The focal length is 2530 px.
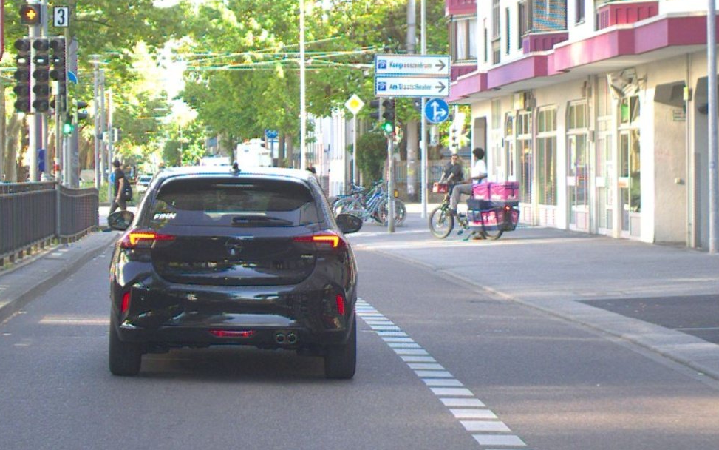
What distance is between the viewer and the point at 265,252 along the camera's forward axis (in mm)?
16417

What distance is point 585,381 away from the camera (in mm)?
17163

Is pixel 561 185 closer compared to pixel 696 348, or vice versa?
pixel 696 348

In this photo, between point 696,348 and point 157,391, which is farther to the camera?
point 696,348

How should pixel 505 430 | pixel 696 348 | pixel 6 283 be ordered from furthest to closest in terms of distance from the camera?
pixel 6 283 → pixel 696 348 → pixel 505 430

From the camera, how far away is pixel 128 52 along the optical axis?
178 ft

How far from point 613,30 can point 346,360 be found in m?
30.6

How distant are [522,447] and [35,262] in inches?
640

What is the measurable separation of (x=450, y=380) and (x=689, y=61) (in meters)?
29.7

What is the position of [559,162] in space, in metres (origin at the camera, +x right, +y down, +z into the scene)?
(4.95, -1.53, 62.88)

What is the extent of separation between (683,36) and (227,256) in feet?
85.5

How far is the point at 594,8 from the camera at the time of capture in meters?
56.8

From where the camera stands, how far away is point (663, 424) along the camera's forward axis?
1460 centimetres

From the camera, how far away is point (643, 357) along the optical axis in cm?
1932

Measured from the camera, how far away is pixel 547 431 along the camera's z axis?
558 inches

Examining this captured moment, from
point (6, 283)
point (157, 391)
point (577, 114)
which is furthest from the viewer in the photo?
point (577, 114)

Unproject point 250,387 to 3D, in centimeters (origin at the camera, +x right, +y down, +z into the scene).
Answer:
(-70, 103, 1619)

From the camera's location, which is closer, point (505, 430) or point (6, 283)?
point (505, 430)

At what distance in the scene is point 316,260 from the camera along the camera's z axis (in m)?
16.5

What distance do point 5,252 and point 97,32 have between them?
2696cm

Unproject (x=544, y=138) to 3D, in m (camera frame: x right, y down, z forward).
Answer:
(4.85, -2.26, 66.41)

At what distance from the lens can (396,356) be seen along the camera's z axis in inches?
750

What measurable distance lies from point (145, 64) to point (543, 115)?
49.7 ft
